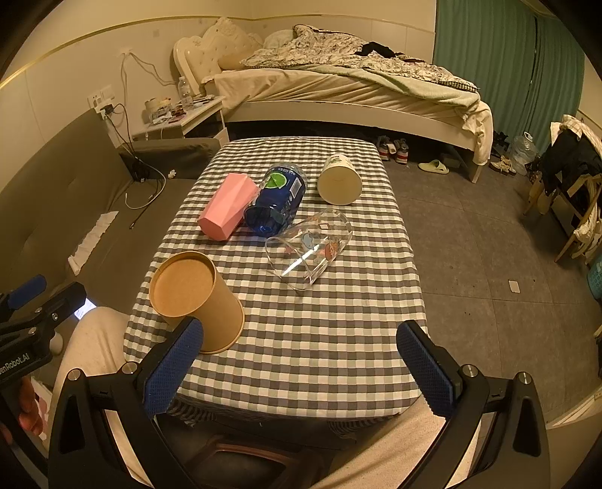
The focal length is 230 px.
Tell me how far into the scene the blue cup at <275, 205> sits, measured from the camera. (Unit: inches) Somewhere near 11.6 in.
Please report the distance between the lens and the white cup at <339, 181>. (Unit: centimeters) 34.9 cm, roughly.
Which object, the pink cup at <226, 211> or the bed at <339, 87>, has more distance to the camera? I'd go with the bed.
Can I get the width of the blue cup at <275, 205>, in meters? Roughly 0.059 m.
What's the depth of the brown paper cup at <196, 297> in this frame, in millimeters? The brown paper cup at <196, 297> sits about 193 mm away.
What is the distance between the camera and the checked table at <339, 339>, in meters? 0.244 m, roughly.
